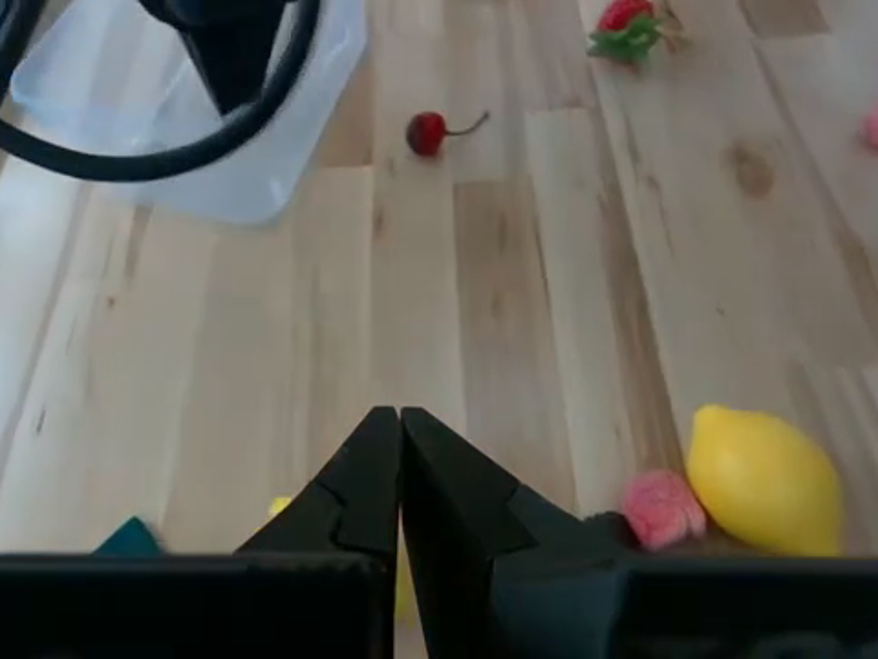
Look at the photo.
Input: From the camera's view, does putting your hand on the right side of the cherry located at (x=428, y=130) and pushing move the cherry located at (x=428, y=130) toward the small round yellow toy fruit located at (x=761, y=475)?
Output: no
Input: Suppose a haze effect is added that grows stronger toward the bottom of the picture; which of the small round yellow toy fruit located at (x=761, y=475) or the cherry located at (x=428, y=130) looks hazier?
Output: the small round yellow toy fruit
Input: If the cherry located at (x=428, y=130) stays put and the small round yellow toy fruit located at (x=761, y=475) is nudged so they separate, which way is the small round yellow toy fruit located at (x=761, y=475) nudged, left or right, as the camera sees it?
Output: right
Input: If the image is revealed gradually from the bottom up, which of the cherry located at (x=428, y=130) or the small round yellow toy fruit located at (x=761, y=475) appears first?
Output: the small round yellow toy fruit
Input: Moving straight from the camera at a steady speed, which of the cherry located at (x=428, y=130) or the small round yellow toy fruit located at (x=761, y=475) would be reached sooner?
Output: the small round yellow toy fruit
